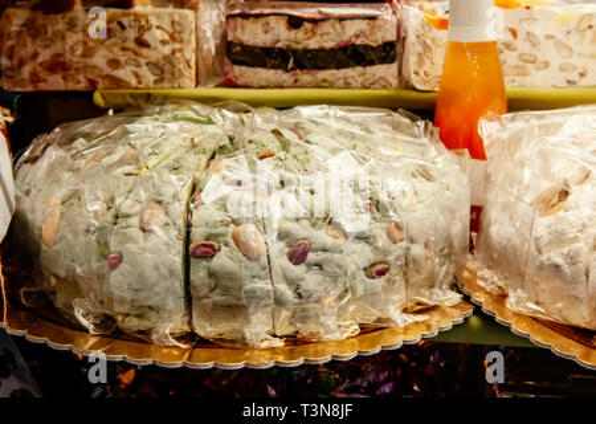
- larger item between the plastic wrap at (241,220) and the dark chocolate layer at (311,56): The plastic wrap.
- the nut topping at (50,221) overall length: 0.030 m.
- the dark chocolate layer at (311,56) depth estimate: 0.706 m.
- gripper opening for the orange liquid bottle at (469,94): 0.047 m.
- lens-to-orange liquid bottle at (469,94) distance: 0.656 m.
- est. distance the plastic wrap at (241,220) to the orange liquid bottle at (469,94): 0.213 m.
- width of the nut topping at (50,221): 0.009 m.
